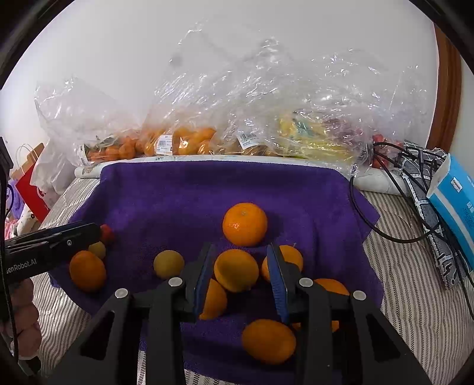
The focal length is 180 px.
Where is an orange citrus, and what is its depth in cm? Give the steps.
Position in the image: (236, 270)
Opposite edges: (219, 254), (252, 286)
Apparent span = sqrt((252 - 219)^2 + (286 - 254)^2) = 46 px
True span ≈ 3.4 cm
Depth = focal length * true span / apparent span = 180 * 3.4 / 46 = 13.3 cm
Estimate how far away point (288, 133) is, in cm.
22.4
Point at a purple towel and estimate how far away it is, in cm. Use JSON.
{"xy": [184, 192], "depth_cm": 23.1}
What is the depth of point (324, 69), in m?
0.19
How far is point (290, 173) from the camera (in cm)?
20.2
